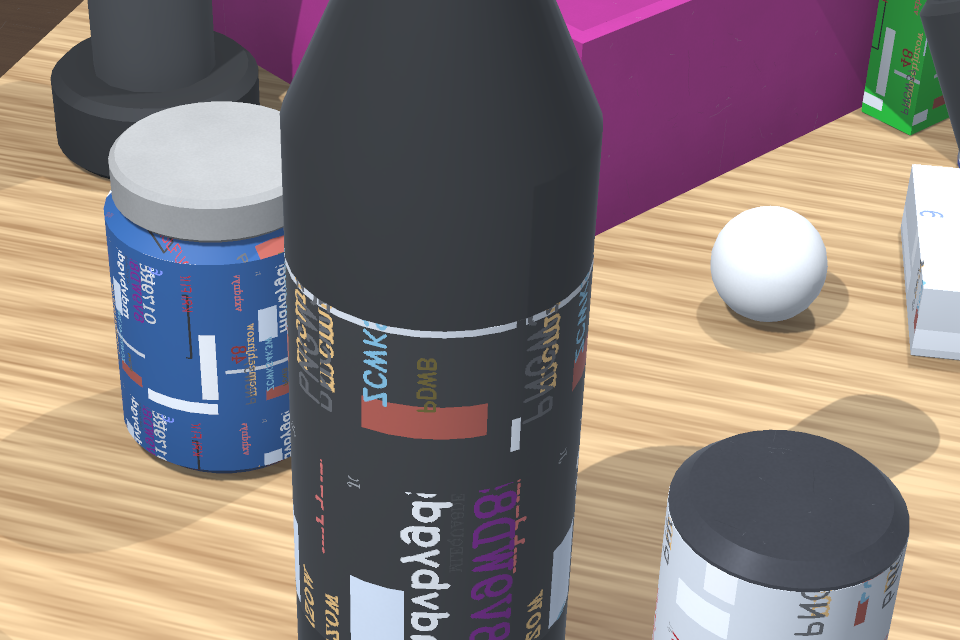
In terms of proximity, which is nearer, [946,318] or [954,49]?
[954,49]

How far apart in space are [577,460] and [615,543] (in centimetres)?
11.3

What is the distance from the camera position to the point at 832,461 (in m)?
0.43

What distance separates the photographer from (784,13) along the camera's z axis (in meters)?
0.78

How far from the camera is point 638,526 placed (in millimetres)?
612

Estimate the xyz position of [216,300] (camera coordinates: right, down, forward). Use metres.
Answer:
(-0.081, -0.006, 0.582)

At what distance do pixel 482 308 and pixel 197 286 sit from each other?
168mm

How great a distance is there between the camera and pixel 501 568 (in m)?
0.48

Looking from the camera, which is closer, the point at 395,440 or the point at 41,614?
the point at 395,440

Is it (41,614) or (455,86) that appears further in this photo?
(41,614)

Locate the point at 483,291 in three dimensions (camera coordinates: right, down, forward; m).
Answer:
(0.001, -0.006, 0.433)

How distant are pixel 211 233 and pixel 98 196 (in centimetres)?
21.3

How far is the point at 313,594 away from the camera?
0.51 m

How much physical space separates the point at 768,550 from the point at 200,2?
0.44m

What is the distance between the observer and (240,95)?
2.552 ft

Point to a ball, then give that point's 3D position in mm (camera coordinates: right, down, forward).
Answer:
[769, 263], at (104, -20, 682)

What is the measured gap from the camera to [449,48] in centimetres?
41.0

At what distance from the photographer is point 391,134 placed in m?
0.41
